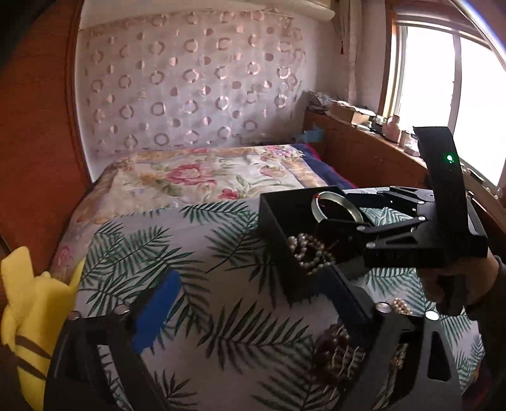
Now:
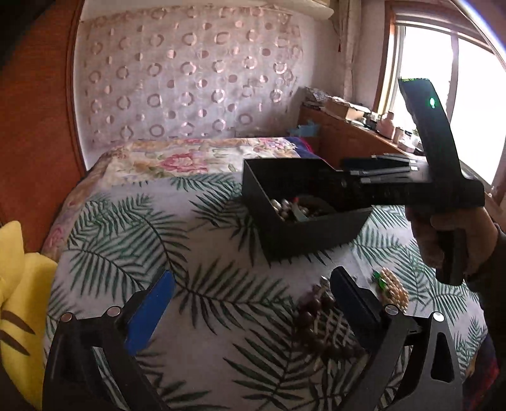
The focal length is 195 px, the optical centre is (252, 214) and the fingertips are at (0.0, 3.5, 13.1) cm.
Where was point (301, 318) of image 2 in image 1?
[320, 356]
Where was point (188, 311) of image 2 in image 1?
[215, 355]
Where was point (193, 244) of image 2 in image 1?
[213, 286]
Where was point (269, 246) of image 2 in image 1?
[290, 288]
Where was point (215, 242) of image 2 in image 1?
[235, 283]
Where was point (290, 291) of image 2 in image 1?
[310, 331]
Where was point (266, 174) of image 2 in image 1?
[282, 208]
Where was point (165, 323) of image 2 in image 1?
[194, 367]
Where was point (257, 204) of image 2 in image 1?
[274, 240]
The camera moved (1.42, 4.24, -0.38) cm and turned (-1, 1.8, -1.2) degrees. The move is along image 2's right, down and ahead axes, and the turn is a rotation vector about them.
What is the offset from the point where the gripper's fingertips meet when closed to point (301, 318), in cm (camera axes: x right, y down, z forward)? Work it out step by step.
Match in image 1: (320, 356)
Lens distortion: too large to triangulate
Depth ≈ 14.3 cm
Right of the camera ≈ 4.1 cm
Down from the camera ≈ 8.7 cm
From the fingertips = (right, down, depth) - fingertips = (4.1, 8.7, 14.3) - (0.0, 3.5, 13.1) = (4.1, 5.2, 1.2) cm
Between the fingers? no
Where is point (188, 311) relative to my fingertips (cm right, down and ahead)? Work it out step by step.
Match in image 1: (215, 355)
Lens distortion: too large to triangulate
Depth ≈ 14.8 cm
Right of the camera ≈ -5.6 cm
Down from the camera ≈ 8.4 cm
From the fingertips = (right, down, depth) - fingertips = (-5.6, 8.4, 14.8) - (0.0, 3.5, 13.1) = (-5.6, 4.9, 1.7) cm
Between the fingers? no
